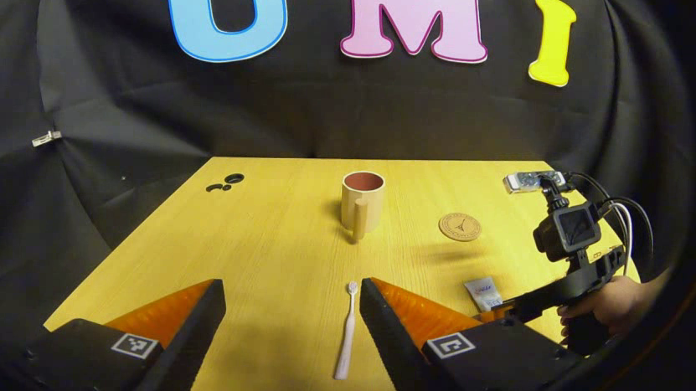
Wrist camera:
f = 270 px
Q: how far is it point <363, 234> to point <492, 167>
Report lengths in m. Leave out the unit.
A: 0.525
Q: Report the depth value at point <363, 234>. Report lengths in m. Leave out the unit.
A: 0.466
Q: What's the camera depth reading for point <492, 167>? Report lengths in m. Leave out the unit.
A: 0.740
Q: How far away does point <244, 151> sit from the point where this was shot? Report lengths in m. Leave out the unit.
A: 0.710
